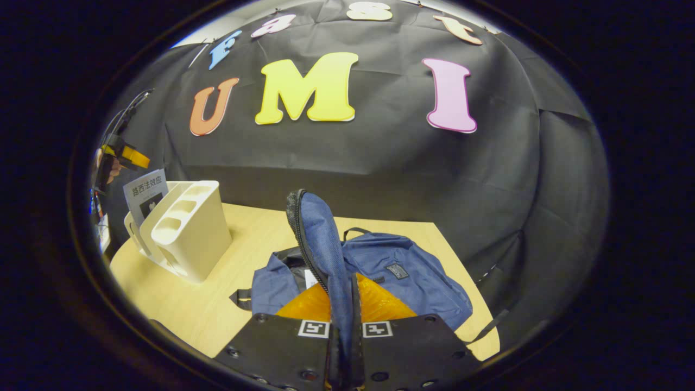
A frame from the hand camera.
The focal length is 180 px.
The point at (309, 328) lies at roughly 63 millimeters from the camera.
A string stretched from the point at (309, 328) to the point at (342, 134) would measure 525 millimeters.
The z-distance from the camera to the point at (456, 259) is 423 millimeters.
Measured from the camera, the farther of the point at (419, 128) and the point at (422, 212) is the point at (422, 212).
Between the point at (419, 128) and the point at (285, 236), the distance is 522 millimeters.
